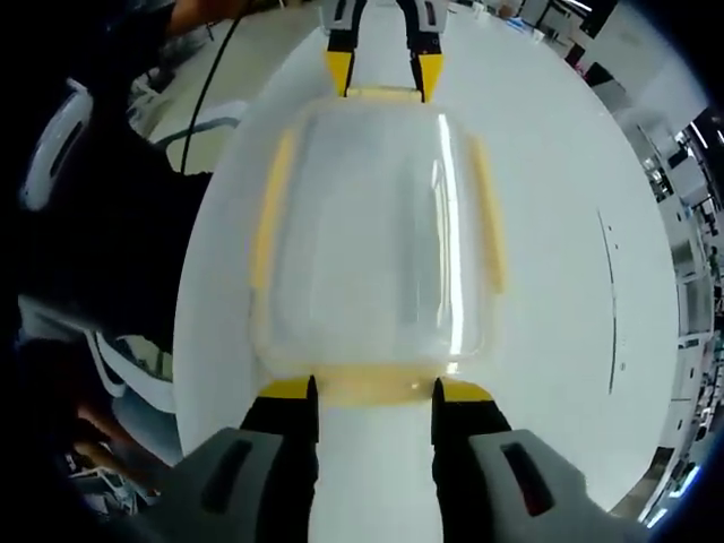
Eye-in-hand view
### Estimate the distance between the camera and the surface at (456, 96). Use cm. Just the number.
27.7

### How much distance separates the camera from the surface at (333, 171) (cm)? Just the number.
19.6

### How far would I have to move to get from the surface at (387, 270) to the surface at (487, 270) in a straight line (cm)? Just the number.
9.5

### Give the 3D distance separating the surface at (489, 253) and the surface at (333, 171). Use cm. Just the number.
16.2

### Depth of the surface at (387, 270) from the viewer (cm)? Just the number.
18.3

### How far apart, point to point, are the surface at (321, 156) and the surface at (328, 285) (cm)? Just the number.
12.0

